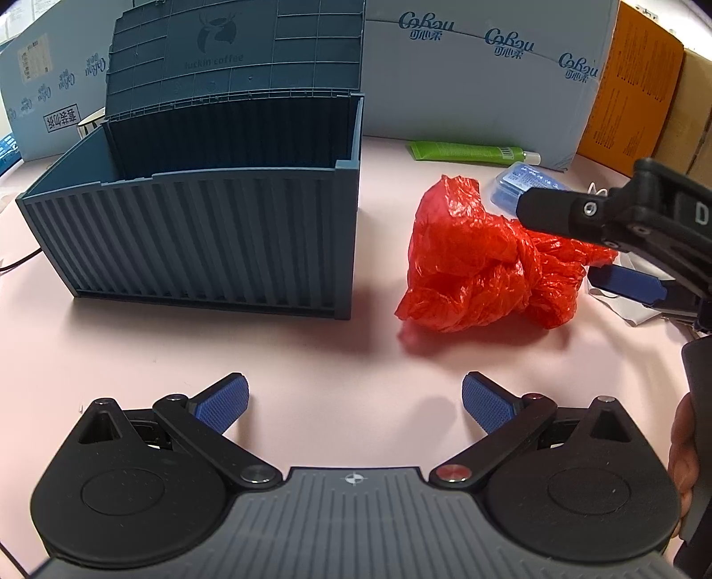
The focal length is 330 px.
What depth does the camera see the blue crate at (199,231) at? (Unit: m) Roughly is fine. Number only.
0.14
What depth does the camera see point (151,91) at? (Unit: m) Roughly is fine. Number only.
0.18
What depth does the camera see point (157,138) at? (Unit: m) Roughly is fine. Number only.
0.20
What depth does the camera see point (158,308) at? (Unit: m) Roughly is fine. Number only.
0.19
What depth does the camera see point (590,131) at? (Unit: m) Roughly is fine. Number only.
0.37
